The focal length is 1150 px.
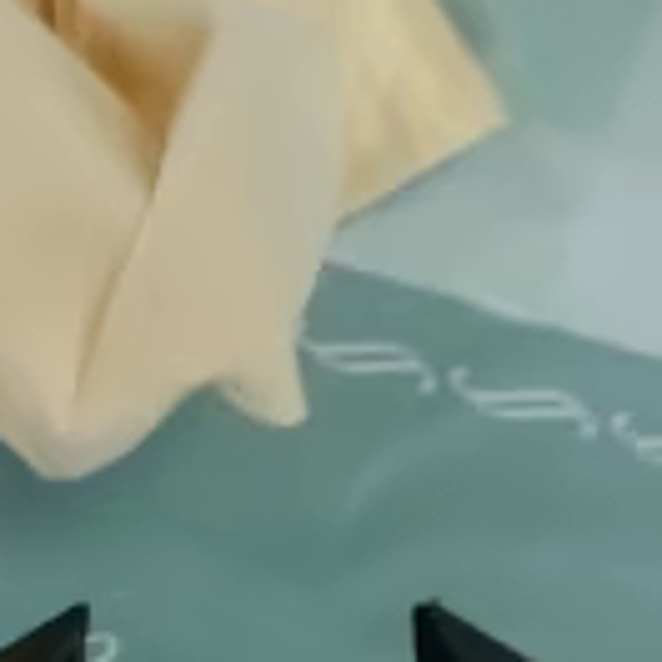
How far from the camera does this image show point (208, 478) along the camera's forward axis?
281 mm

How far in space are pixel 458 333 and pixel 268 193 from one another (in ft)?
0.179

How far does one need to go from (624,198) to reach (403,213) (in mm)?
46

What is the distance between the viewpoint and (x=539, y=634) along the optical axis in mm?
288

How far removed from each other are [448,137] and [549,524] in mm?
96

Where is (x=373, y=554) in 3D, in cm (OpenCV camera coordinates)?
(1.1, 5.5, 28.4)

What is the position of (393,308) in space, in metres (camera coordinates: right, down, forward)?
(0.014, -0.005, 0.264)

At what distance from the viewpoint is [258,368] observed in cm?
26.2

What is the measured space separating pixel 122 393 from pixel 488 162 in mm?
92

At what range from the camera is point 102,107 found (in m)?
0.240

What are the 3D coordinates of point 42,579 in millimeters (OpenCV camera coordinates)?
(-76, 66, 295)

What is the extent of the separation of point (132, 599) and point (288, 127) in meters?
0.130

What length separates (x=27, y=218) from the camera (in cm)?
23.3

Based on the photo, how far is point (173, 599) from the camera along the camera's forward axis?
29.3cm

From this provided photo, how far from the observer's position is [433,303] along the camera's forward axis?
26.3 cm

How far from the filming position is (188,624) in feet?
0.969

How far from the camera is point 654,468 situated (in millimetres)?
271

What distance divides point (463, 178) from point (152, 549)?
12.1 centimetres
